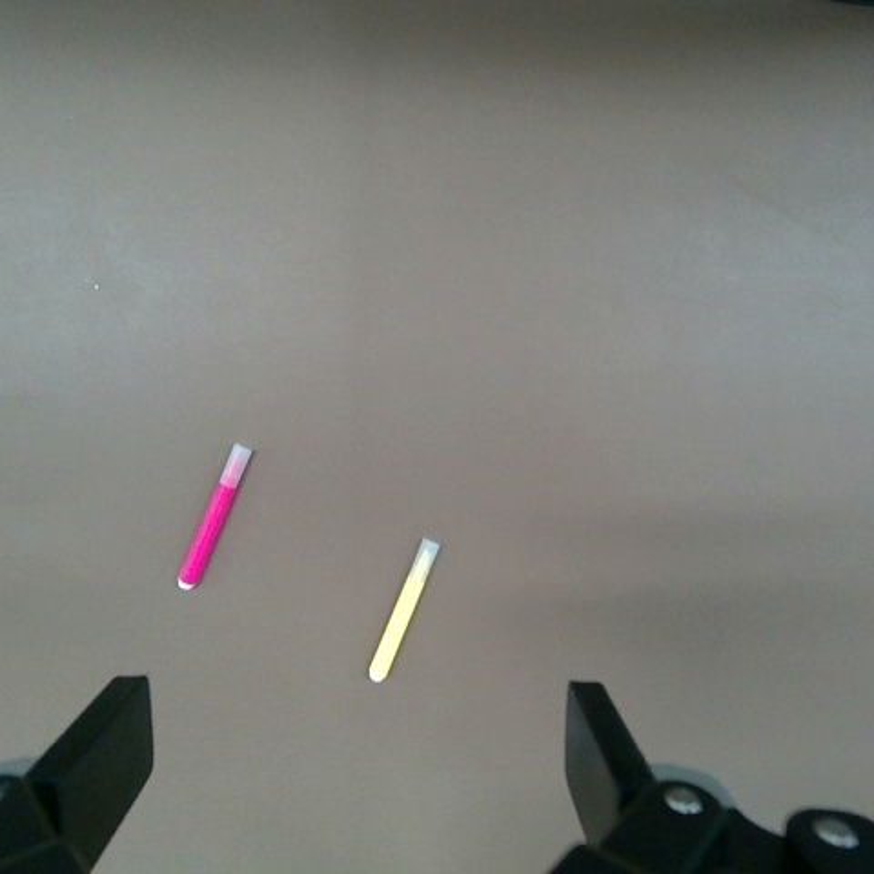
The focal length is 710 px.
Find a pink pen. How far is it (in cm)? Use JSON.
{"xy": [199, 554], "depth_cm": 59.9}
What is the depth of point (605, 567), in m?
0.612
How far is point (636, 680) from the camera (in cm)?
62.4
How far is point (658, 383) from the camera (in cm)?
59.5
